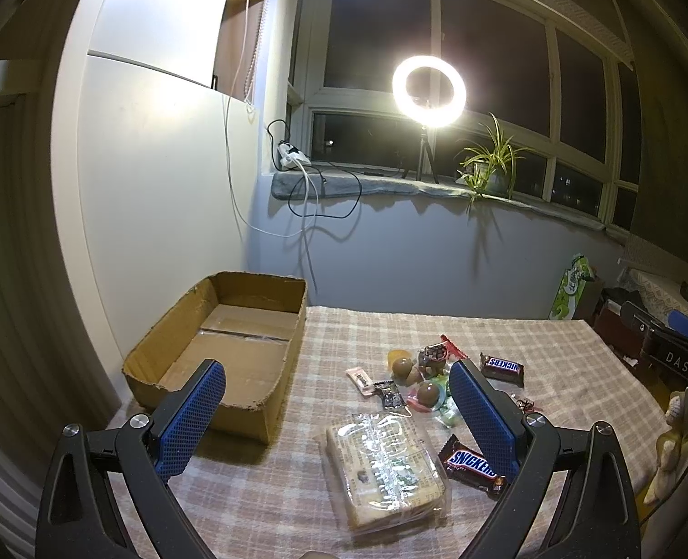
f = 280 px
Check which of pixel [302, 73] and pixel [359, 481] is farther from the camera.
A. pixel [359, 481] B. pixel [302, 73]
B

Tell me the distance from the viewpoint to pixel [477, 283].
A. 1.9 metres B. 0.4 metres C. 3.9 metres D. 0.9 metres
D

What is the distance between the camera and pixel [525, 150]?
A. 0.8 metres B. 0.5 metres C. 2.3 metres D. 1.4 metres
D

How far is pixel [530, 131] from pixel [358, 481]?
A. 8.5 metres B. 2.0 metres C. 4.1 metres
B

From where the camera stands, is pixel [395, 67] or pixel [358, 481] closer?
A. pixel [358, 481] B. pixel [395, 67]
A

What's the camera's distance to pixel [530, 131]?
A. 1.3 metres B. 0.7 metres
A

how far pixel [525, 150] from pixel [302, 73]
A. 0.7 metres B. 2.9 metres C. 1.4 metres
C

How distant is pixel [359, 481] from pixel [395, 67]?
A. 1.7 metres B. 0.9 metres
A

